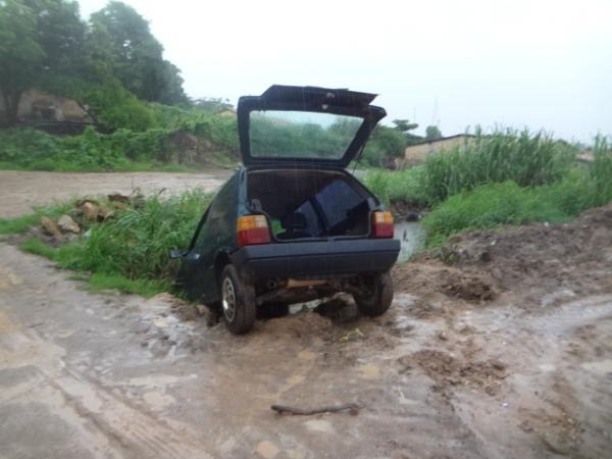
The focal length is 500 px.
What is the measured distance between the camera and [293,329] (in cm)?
419

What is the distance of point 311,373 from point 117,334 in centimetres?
188

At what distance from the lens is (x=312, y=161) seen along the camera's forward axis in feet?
15.7

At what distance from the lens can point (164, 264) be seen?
23.3ft

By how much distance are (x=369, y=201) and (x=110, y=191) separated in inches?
407

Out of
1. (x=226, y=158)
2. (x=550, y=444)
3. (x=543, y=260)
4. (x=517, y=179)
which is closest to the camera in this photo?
(x=550, y=444)

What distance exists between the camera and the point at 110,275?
6.24 m

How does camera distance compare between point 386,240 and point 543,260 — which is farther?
point 543,260

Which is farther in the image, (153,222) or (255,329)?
(153,222)

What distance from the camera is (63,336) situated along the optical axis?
13.9 feet

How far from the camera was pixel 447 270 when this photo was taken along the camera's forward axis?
5.91 meters

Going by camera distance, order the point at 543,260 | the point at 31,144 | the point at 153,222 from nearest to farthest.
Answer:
the point at 543,260, the point at 153,222, the point at 31,144

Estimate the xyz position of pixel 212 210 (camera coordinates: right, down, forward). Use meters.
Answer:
(-0.91, -0.18, 4.88)

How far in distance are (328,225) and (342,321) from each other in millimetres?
1016

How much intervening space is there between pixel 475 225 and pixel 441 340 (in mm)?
4729

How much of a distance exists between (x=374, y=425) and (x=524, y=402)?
94cm

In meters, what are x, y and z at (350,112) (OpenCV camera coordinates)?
(0.40, -1.06, 4.53)

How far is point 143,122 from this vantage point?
25219mm

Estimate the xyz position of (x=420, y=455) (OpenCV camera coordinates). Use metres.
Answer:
(0.57, 1.13, 2.49)

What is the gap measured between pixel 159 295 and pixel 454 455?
3937 millimetres

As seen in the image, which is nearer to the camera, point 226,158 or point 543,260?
point 543,260

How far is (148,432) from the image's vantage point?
9.06ft

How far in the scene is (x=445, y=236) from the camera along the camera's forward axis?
8438 mm
